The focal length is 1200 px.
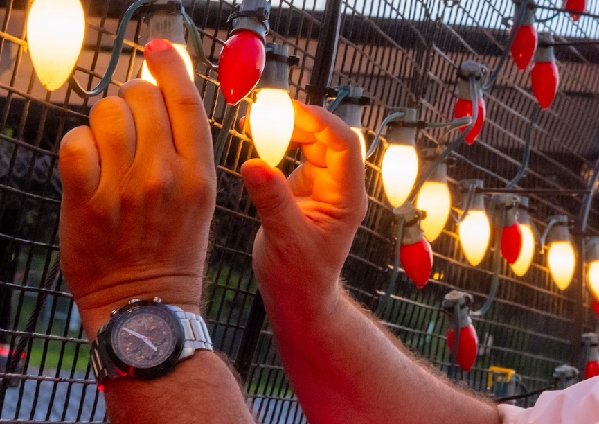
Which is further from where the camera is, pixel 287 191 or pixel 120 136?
pixel 287 191

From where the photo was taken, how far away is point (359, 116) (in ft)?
6.84

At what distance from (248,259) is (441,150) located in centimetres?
57

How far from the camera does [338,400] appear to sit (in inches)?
63.9

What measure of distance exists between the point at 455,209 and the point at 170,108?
7.28 feet

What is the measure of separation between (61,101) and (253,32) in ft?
1.91

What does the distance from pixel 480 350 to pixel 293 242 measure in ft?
7.56

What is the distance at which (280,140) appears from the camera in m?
1.76

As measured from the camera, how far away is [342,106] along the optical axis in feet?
6.77

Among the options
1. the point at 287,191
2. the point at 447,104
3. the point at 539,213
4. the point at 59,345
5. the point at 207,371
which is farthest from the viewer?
the point at 539,213

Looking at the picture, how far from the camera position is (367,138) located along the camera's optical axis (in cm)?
266

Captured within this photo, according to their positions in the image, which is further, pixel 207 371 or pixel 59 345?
pixel 59 345

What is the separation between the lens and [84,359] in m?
2.18

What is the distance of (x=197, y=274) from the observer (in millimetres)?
1126

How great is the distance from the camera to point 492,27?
3512 millimetres

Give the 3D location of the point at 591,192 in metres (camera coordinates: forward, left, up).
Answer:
(3.52, -0.87, 0.06)

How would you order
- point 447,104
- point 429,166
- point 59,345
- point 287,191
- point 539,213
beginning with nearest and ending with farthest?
point 287,191, point 59,345, point 429,166, point 447,104, point 539,213

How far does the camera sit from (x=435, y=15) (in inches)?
121

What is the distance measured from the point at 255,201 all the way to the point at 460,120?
1.23 metres

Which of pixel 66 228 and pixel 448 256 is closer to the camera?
pixel 66 228

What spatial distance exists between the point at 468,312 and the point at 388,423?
131 cm

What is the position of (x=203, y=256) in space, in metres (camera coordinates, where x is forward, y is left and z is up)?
(1.14, 0.09, -0.04)

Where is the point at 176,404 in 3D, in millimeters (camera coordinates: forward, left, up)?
(1044, 106, -167)
